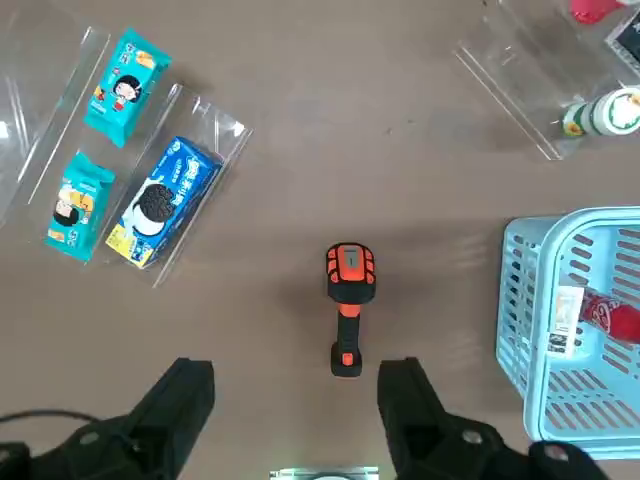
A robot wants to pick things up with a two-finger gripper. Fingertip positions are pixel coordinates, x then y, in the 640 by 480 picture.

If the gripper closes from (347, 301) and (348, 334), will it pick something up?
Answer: No

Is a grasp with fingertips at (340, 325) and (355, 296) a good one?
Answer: No

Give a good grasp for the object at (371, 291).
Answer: [[331, 311], [365, 311]]

